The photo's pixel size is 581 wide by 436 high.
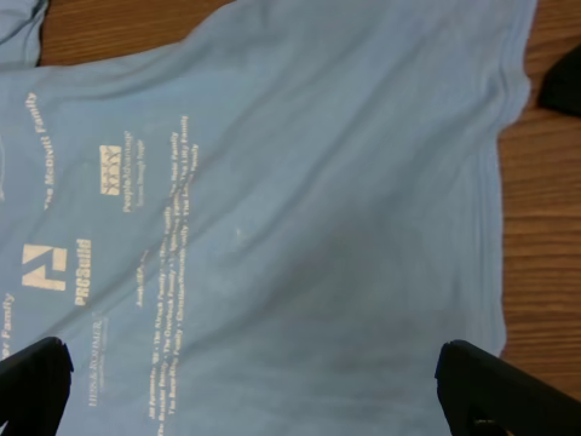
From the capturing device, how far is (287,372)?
30.3cm

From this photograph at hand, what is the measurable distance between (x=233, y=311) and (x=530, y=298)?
21.4 centimetres

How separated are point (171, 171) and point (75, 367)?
7.28 inches

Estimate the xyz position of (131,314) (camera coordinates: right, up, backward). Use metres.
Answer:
(-0.130, -0.079, -0.310)

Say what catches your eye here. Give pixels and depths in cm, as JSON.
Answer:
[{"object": "blue fabric", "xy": [292, 182], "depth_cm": 30.0}]

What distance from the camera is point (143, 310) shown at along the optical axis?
31.0cm

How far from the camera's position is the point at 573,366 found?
0.290m

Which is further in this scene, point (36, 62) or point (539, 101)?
point (36, 62)

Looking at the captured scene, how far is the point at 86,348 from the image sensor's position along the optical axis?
12.33 inches

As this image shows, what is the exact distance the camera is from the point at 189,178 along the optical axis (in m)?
0.305

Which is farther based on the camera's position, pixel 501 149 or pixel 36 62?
pixel 36 62

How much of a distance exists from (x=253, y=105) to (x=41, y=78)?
0.605 feet

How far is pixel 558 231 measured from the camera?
0.289m

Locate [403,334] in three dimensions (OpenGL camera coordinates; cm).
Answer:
(8.2, -8.6, -29.6)

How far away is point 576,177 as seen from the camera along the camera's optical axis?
0.287m

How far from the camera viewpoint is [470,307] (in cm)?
29.3

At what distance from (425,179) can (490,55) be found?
0.098 meters
